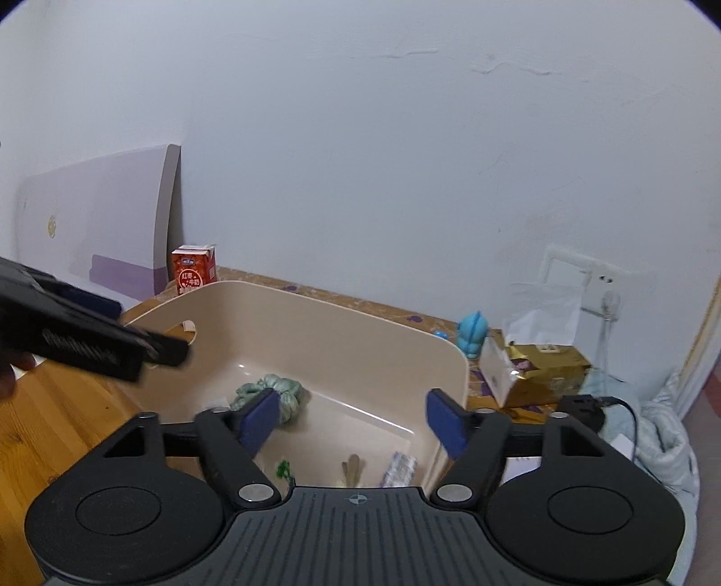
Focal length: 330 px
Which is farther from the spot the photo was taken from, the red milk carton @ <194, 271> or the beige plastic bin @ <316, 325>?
I think the red milk carton.
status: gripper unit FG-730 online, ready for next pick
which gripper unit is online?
FG-730
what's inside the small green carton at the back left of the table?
that carton is red, not green; can't see inside
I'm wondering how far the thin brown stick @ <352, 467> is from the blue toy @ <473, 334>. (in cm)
The distance is about 26.9 cm.
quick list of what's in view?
open bin with small items, boxes, blue object, pale fabric, wall outlet, black gripper
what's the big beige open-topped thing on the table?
a plastic bin
